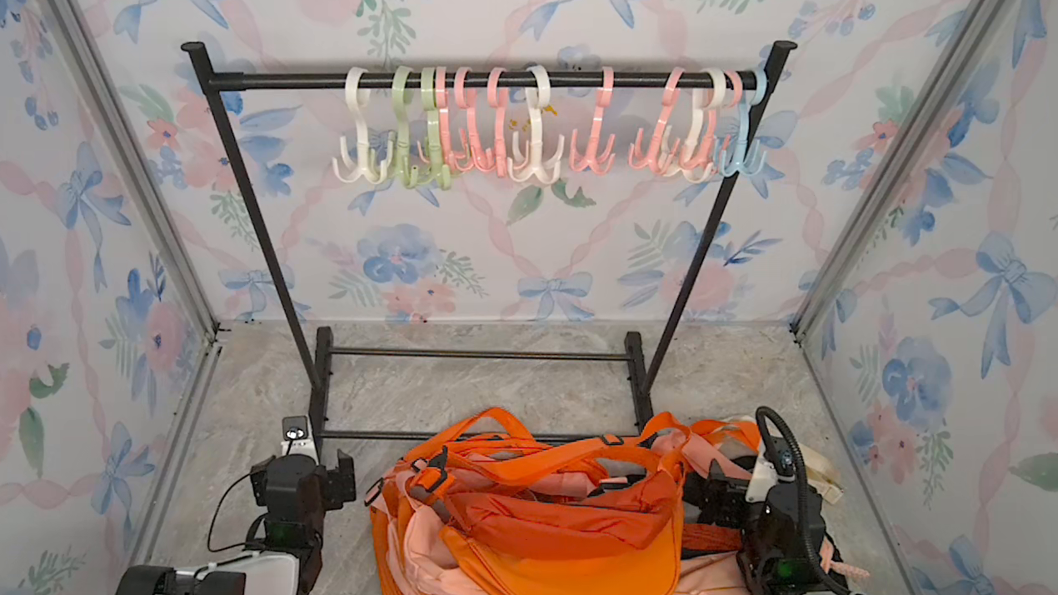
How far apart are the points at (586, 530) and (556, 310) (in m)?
0.63
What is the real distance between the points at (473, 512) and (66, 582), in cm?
56.3
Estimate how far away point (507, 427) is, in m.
1.06
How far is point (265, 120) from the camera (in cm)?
95.4
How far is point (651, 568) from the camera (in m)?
0.73
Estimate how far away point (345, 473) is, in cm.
87.4
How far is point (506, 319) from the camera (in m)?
1.26
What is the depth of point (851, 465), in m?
1.09
